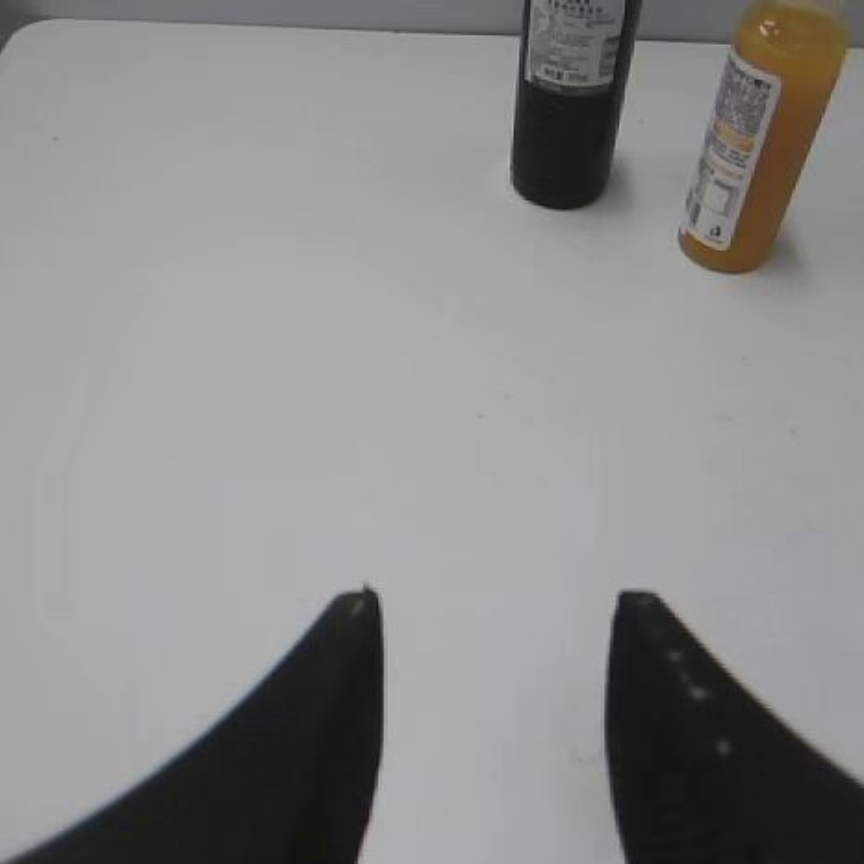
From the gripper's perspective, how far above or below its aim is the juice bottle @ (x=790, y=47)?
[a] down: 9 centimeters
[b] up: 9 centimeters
b
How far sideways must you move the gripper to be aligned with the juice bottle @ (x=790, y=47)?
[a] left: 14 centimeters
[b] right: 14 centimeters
b
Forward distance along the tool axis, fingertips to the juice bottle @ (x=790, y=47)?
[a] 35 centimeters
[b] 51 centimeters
a
